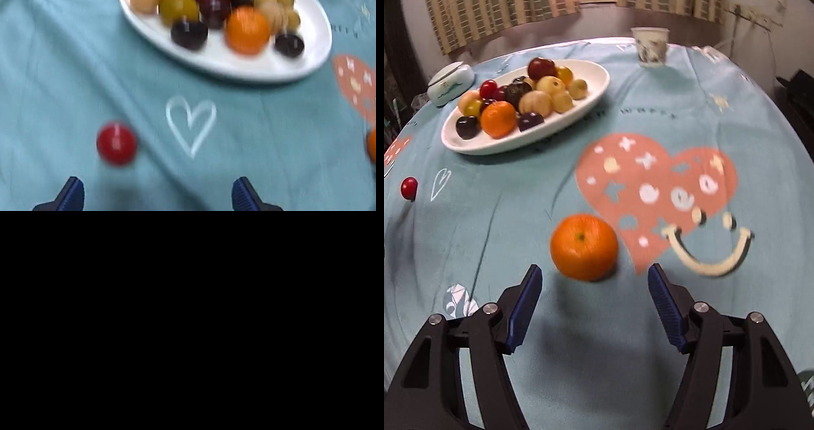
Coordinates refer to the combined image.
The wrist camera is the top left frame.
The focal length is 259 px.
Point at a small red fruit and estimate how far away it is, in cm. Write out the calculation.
Pixel: (116, 143)
Opposite edges: (117, 121), (117, 165)
Span in the image = 165 - 121 = 44 px
Real span ≈ 3.2 cm
Depth = focal length × real span / span in the image = 259 × 3.2 / 44 = 18.8 cm
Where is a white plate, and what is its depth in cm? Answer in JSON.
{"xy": [241, 71], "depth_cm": 20.0}
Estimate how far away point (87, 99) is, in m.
0.22
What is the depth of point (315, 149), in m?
0.20
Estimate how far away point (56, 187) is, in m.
0.18
